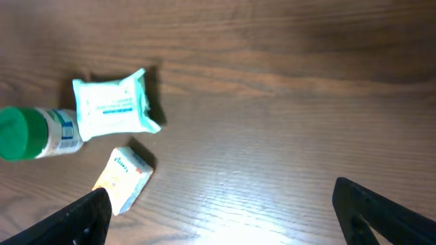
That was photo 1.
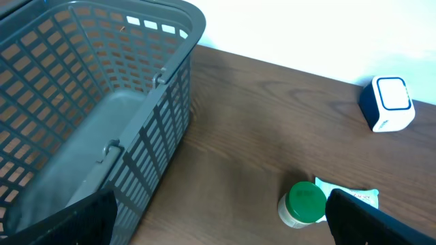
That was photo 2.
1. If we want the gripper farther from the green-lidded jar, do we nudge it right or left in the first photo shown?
right
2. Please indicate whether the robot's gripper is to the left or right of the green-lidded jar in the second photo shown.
left
